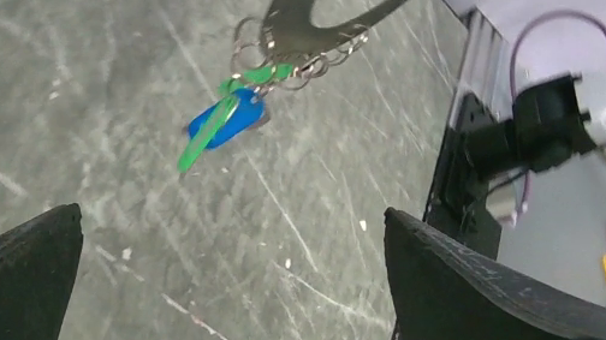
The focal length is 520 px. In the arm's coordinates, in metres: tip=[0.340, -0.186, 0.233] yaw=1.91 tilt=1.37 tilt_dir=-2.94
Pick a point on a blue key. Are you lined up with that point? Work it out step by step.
Blue key: at (251, 112)
Where the gripper would land if it went straight down: (43, 312)
Error right in the picture: about 0.068 m
Error up in the picture: about 0.101 m
Picture right, in the arm's axes = (cos(yaw), sin(yaw)) = (cos(1.91), sin(1.91)) = (-0.333, 0.943)
Picture up, in the arm's axes = (-sin(yaw), cos(yaw)) = (-0.943, -0.333)
Move = error right * picture right + error up * picture up = 0.068 * (-0.333, 0.943) + 0.101 * (-0.943, -0.333) = (-0.118, 0.030) m
Target = tip + move = (0.340, -0.186) + (-0.118, 0.030) = (0.222, -0.156) m
Distance to move = sqrt((-0.118)^2 + 0.030^2) = 0.122 m
Lined up (within 0.02 m)? 0.122 >= 0.02, so no
